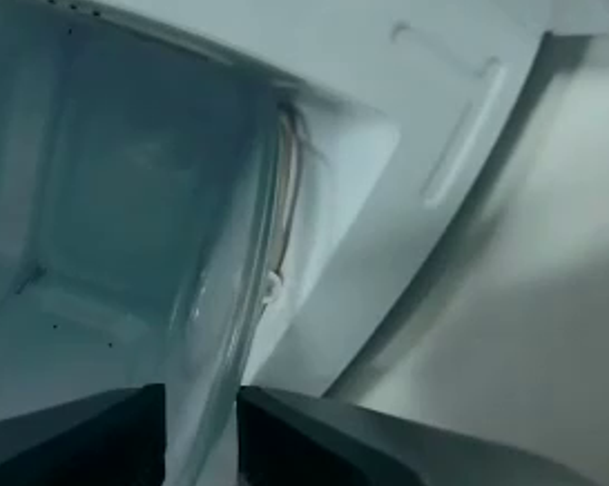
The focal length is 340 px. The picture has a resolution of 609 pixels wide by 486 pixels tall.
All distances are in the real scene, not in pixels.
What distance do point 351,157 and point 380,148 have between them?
11 millimetres

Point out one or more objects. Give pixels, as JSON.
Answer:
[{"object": "turntable plate", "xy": [239, 257]}]

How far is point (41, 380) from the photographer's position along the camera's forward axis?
0.224m

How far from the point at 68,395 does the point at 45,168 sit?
0.721ft

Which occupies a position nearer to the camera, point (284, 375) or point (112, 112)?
point (284, 375)

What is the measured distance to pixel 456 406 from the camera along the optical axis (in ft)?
0.317

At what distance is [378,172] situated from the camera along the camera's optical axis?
8.5cm

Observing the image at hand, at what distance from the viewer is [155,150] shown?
0.287 metres

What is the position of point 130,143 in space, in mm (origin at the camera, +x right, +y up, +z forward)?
(-159, 95, 277)

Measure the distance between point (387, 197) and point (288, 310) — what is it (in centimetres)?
4.4

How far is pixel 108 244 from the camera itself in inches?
12.49

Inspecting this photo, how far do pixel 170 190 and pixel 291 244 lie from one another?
9.54 inches

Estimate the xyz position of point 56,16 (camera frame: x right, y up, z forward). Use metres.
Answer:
(-0.172, 0.172, 0.174)

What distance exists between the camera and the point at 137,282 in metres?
0.347

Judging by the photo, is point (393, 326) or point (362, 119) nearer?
point (362, 119)

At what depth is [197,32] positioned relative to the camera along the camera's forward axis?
0.194 ft

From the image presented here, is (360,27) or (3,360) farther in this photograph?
(3,360)

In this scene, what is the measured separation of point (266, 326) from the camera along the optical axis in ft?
0.359
